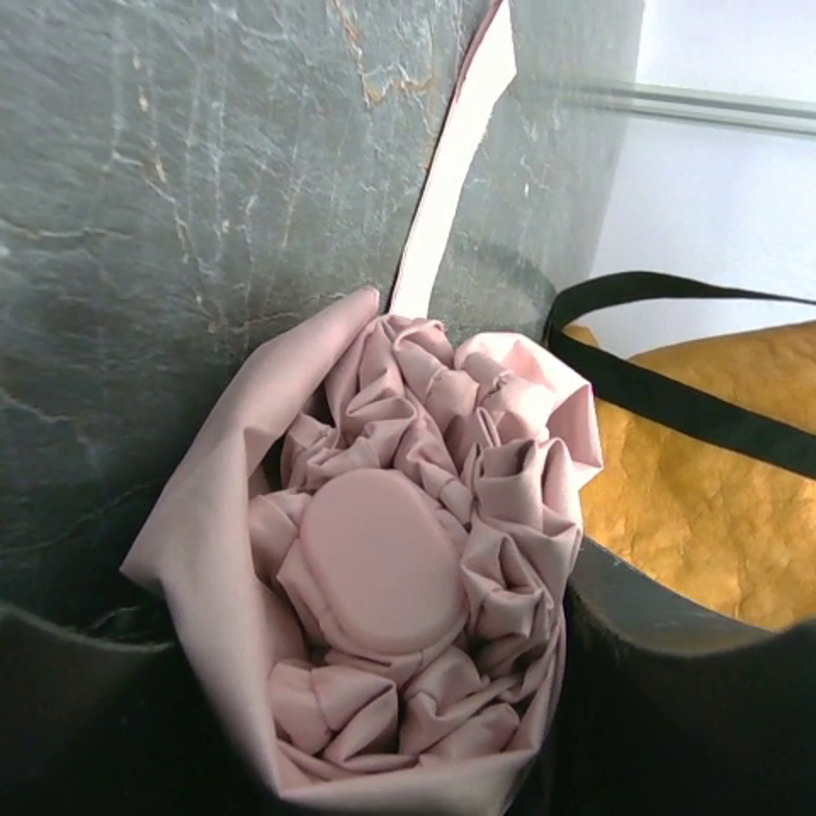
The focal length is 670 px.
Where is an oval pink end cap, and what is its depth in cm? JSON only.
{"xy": [381, 560], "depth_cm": 8.6}
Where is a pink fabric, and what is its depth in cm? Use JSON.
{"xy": [408, 706], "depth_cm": 8.1}
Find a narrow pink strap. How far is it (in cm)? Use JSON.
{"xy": [488, 75], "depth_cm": 20.2}
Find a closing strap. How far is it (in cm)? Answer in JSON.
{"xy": [650, 395], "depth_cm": 45.3}
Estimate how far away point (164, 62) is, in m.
0.077
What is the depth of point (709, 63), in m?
0.750
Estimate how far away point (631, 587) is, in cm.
8.7
